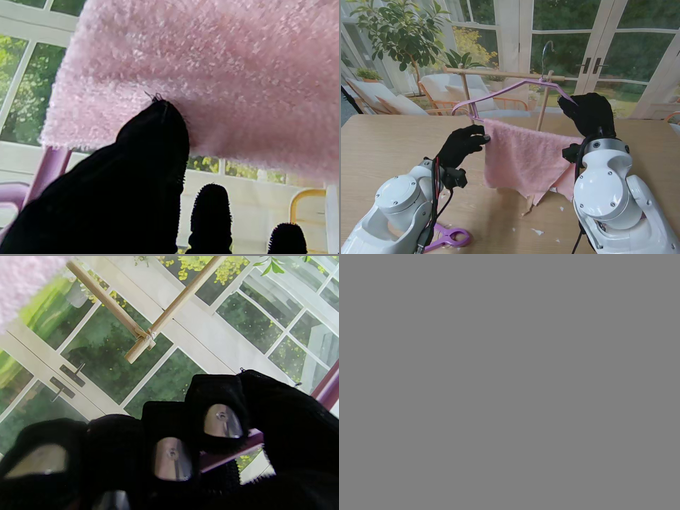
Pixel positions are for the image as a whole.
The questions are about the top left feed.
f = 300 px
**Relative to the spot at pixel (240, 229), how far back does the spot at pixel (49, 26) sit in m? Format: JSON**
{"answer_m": 0.103}

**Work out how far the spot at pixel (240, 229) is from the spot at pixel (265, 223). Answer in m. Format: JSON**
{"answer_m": 0.052}

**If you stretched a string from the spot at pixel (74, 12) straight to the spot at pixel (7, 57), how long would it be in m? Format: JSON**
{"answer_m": 0.180}

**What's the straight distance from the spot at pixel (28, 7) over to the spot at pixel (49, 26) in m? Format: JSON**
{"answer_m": 0.065}

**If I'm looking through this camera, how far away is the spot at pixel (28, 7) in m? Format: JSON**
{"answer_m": 0.675}

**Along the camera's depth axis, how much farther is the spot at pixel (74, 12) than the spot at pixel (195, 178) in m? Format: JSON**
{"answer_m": 0.112}

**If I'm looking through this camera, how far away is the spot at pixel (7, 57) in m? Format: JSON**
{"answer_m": 0.610}

